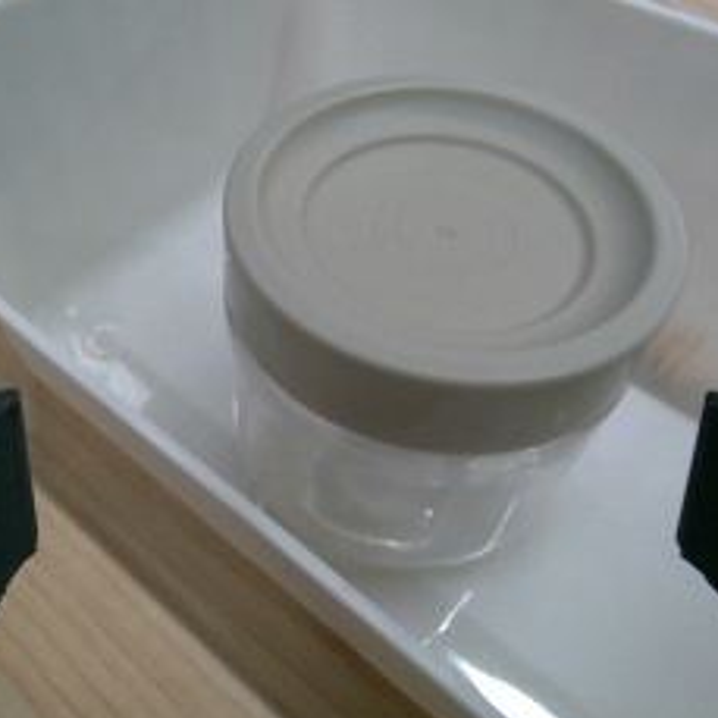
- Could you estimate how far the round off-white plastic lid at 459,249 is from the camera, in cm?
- I'd estimate 12.0 cm.
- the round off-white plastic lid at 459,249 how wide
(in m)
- Best guess: 0.071 m.
